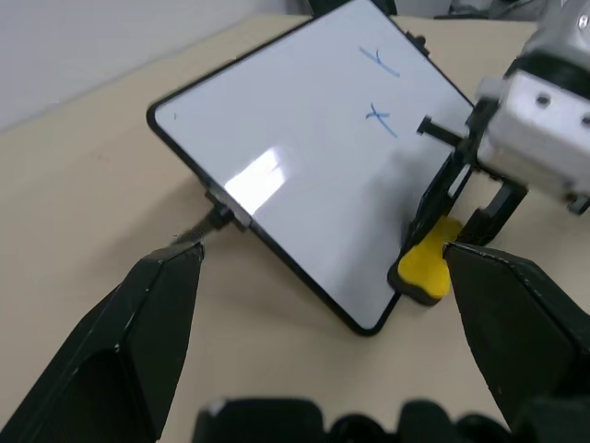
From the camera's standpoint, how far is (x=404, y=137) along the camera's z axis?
0.308 m

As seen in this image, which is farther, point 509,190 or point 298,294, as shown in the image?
point 298,294

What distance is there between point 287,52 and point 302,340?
0.218 metres

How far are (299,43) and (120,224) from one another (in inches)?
9.26

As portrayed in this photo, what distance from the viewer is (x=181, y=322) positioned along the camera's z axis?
3.28 inches

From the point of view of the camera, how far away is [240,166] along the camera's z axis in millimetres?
230

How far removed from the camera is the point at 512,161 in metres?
0.154

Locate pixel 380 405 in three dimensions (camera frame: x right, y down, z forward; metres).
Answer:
(0.047, 0.101, 0.202)

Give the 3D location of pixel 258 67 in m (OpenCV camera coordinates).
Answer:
(-0.027, -0.115, 0.268)

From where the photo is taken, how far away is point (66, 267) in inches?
12.64

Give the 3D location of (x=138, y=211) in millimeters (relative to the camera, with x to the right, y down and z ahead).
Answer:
(-157, -12, 363)

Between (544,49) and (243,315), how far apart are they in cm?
22.9

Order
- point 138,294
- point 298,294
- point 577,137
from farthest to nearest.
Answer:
point 298,294, point 577,137, point 138,294

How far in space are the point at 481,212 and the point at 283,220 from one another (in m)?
0.127

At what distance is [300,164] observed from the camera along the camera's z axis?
252 mm

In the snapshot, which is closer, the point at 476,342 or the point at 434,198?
the point at 476,342

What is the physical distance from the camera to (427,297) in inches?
8.97

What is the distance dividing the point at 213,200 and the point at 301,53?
15.7 cm

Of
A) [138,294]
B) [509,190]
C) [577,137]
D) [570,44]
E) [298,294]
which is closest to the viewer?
[138,294]

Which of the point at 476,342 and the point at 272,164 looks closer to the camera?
the point at 476,342

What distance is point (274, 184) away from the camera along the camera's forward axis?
0.776 ft

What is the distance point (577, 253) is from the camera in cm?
25.6

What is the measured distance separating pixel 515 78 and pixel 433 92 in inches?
8.33
